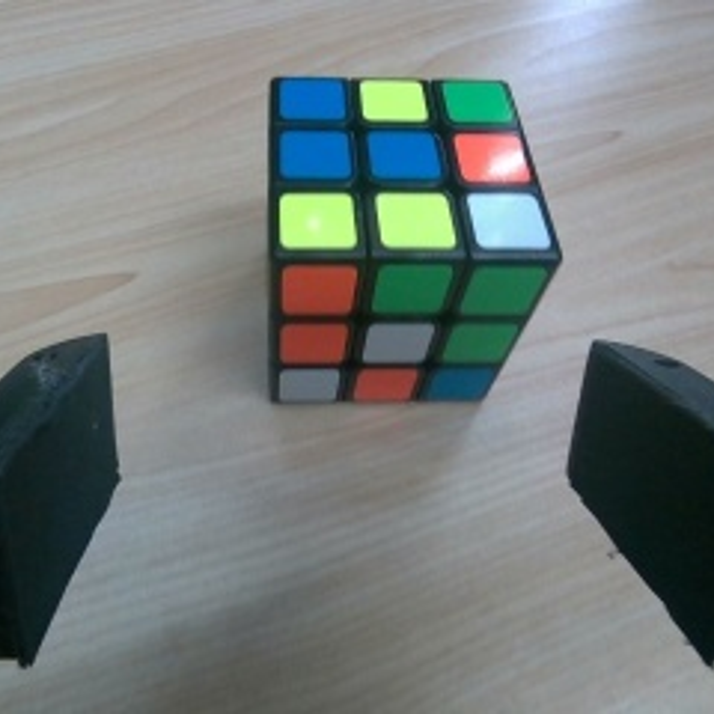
| width of the cube | 5.5 centimetres |
